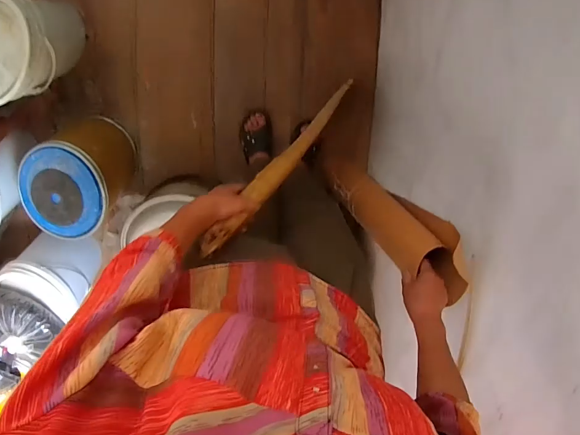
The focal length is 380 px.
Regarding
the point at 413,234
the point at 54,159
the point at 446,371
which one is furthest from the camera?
the point at 54,159

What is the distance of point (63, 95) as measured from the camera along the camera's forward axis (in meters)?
1.077

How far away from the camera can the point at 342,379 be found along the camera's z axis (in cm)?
29.9

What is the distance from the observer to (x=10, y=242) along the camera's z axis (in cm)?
132.1

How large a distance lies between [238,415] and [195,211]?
1.203 ft

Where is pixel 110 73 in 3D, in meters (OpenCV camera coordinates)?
(-0.589, -0.468, 1.077)

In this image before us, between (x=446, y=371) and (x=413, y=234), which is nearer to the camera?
(x=446, y=371)

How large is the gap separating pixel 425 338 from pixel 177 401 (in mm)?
431

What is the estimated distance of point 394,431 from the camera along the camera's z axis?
0.791ft

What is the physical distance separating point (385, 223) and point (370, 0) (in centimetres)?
73.6

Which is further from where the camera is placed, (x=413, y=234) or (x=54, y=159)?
(x=54, y=159)

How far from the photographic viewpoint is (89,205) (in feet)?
3.107

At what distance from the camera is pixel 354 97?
3.794 ft

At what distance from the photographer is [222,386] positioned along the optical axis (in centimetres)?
22.6

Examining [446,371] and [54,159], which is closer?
[446,371]

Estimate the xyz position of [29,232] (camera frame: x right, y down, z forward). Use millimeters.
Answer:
(-1090, 81, 1315)

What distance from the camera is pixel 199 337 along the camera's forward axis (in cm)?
27.3

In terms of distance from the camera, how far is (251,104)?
115.3 cm

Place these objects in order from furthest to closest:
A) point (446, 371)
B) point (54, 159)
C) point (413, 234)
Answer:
point (54, 159), point (413, 234), point (446, 371)

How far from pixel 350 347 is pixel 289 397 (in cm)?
22.8

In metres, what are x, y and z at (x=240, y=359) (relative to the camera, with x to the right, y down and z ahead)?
(-0.035, 0.104, 0.259)

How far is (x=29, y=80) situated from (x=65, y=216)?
16.17 inches

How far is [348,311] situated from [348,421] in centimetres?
33.0
